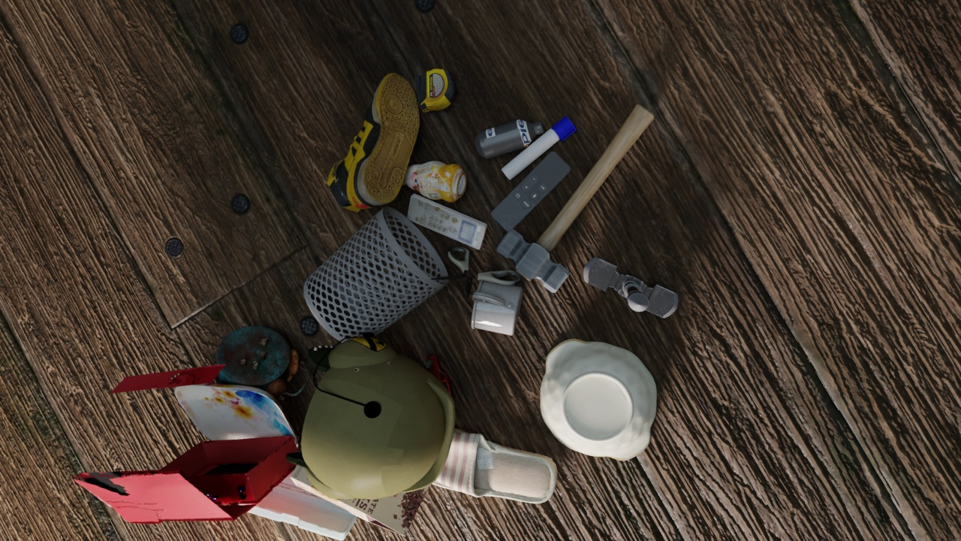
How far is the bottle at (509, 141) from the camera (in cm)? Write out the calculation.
Opposite edges: (475, 148), (543, 127)
Real size across the view: about 11.4 cm
Size in pixels = sqrt((543 - 475)^2 + (148 - 127)^2) = 71 px
Focal length: about 690 px
Depth = focal length * real size / size in pixels = 690 * 11.4 / 71 = 110.8 cm
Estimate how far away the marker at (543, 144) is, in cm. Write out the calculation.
Opposite edges: (504, 175), (572, 121)
Real size across the view: about 14.0 cm
Size in pixels = sqrt((572 - 504)^2 + (175 - 121)^2) = 87 px
Depth = focal length * real size / size in pixels = 690 * 14.0 / 87 = 111.0 cm
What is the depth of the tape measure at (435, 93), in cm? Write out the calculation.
Opposite edges: (435, 68), (435, 111)
Real size across the view: about 7.0 cm
Size in pixels = 111 - 68 = 43 px
Depth = focal length * real size / size in pixels = 690 * 7.0 / 43 = 112.3 cm
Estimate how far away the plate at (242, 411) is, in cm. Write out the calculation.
Opposite edges: (174, 390), (295, 438)
Real size across the view: about 21.9 cm
Size in pixels = sqrt((295 - 174)^2 + (438 - 390)^2) = 130 px
Depth = focal length * real size / size in pixels = 690 * 21.9 / 130 = 116.2 cm
